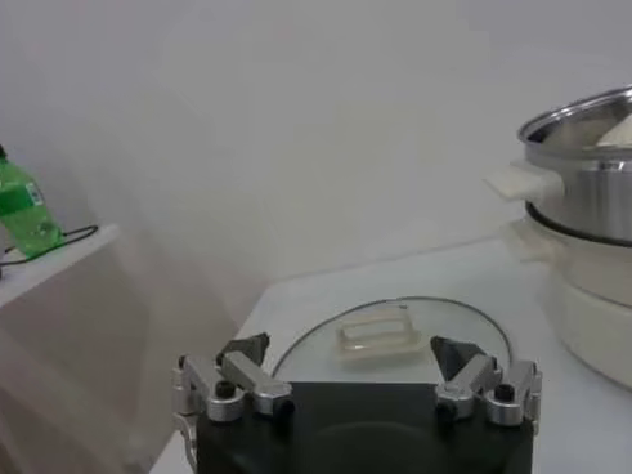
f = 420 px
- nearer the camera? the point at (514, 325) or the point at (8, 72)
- The point at (514, 325) is in front.
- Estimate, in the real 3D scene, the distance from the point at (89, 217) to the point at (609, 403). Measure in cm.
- Estimated: 90.0cm.
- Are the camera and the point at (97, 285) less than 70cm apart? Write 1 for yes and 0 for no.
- 0
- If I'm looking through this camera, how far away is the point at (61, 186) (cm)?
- Looks like 85.8cm.
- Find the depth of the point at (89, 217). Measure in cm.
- About 87.3cm from the camera.
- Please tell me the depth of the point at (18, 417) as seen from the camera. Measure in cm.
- The camera is 116.9cm from the point at (18, 417).
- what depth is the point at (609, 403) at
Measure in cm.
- Approximately 35.0cm.
